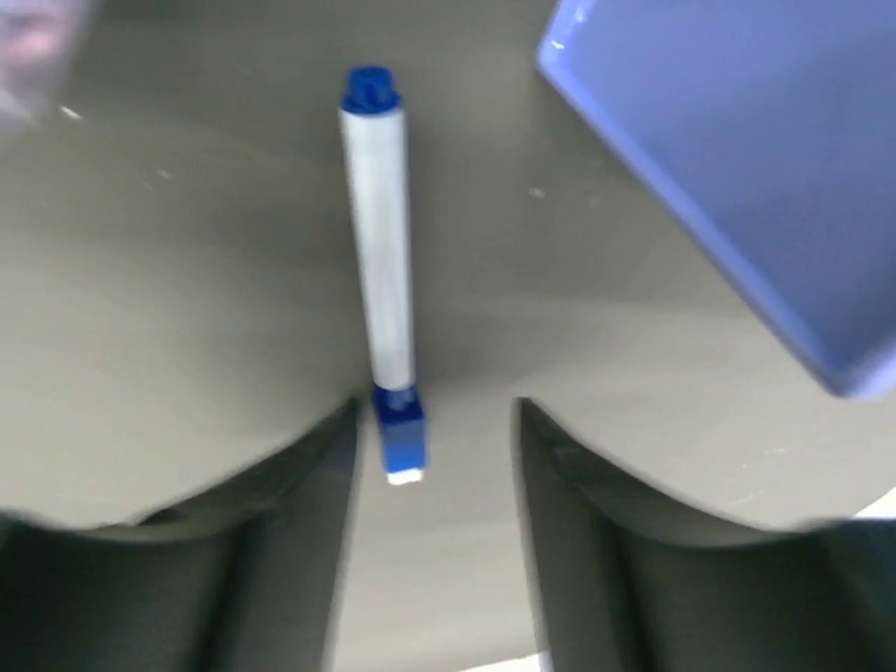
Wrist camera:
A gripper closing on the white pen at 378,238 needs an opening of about 11 millimeters.
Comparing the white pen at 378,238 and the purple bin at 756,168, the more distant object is the white pen.
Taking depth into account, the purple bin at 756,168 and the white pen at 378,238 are 67 millimeters apart.
